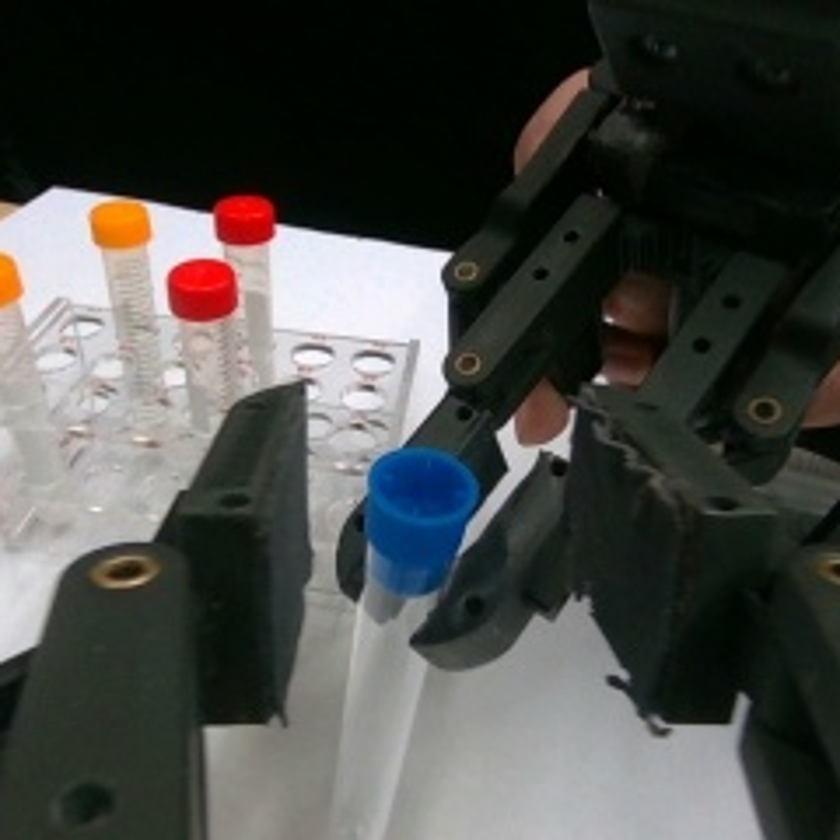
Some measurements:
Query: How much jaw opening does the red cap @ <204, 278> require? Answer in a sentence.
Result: A grasp on the red cap @ <204, 278> requires a jaw opening of about 1.9 centimetres.
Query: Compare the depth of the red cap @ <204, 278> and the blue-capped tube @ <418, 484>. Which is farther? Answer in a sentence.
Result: Out of the red cap @ <204, 278> and the blue-capped tube @ <418, 484>, the one further from the camera is the red cap.
